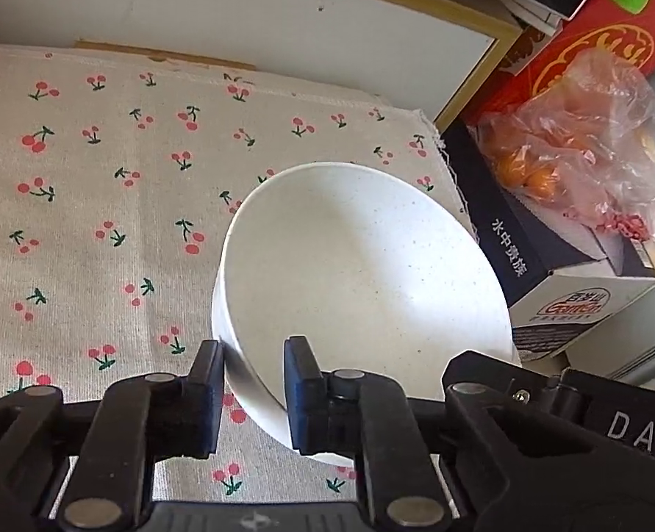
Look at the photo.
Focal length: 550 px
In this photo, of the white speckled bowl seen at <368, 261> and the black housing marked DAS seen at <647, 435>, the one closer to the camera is the black housing marked DAS.
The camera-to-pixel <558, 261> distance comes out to 52.1 centimetres.
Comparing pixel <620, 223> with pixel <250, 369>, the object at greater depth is pixel <620, 223>.
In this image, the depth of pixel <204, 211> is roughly 25.8 centimetres.
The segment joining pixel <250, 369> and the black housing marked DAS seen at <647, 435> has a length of 10.0 centimetres.
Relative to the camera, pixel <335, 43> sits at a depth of 35.2 centimetres.
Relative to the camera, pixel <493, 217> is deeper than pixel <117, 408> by 47.4 centimetres.
